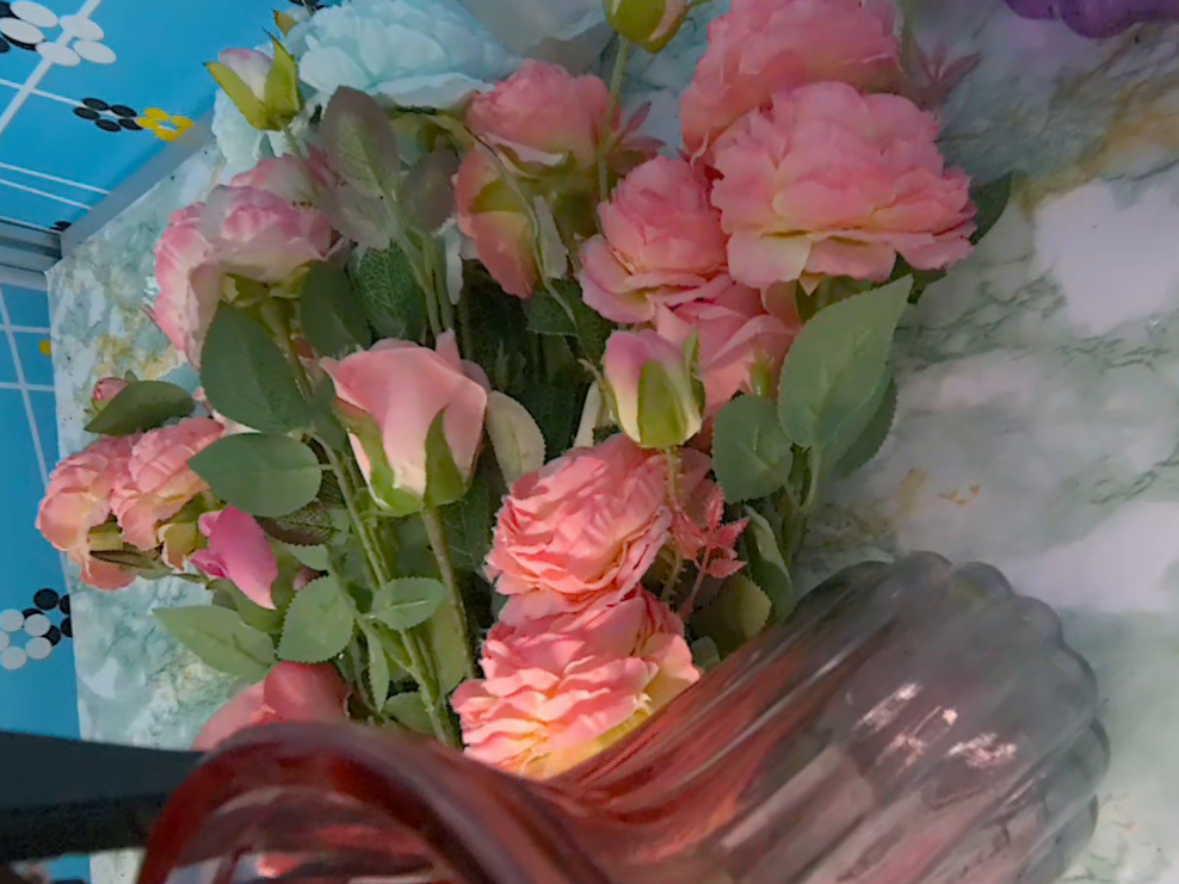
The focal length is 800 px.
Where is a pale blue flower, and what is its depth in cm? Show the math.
Pixel: (393, 44)
Opposite edges: (287, 37), (506, 49)
Apparent size = sqrt((506 - 287)^2 + (49 - 37)^2) = 219 px
Actual size: about 7.3 cm
Distance = focal length * actual size / apparent size = 800 * 7.3 / 219 = 26.7 cm
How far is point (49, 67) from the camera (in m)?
0.511
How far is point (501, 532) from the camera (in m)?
0.242
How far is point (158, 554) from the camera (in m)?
0.408
